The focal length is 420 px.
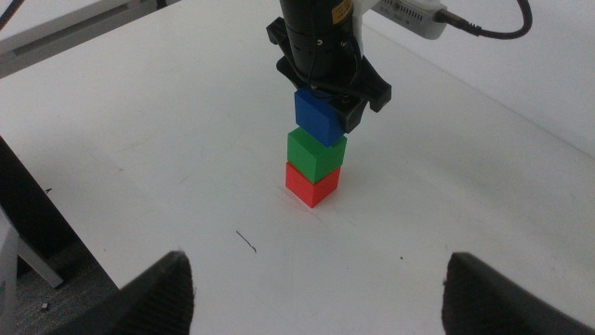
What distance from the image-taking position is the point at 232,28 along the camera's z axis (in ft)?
2.506

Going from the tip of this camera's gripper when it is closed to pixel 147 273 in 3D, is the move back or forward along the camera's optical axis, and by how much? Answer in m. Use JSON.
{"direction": "back", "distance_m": 0.020}

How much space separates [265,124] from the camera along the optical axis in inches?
24.74

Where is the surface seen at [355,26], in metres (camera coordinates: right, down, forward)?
(0.045, -0.108, 0.326)

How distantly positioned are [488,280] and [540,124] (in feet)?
2.191

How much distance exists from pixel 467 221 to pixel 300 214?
21.7cm

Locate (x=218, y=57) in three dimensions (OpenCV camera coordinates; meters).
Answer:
(-0.135, -0.185, 0.715)

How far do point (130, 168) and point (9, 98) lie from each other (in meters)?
0.247

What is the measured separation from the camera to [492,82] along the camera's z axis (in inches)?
27.27

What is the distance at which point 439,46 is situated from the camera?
0.730m

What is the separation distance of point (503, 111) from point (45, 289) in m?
1.302

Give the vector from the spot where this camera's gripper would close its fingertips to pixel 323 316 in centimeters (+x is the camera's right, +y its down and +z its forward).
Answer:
(2.1, 13.4, 34.6)

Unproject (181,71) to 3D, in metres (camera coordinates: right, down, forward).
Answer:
(-0.190, -0.156, 0.692)

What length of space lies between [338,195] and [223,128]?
7.83 inches

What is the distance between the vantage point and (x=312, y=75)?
35.6 centimetres

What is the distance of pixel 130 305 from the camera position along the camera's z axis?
0.084m

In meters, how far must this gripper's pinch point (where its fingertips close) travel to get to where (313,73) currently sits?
0.258

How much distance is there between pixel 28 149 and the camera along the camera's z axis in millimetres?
584

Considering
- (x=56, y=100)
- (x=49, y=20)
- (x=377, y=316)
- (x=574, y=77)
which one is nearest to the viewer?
(x=377, y=316)

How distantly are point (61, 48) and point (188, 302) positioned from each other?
793 mm

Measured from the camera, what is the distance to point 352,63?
352 mm

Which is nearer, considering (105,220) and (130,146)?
(105,220)

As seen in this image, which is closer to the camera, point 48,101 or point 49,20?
point 48,101

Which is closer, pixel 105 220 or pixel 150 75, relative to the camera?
pixel 105 220

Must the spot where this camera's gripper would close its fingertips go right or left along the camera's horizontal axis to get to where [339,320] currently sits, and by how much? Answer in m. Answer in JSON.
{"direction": "right", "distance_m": 0.040}

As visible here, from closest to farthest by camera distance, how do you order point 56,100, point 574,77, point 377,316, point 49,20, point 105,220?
point 377,316, point 105,220, point 574,77, point 56,100, point 49,20

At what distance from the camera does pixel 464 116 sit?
0.661 meters
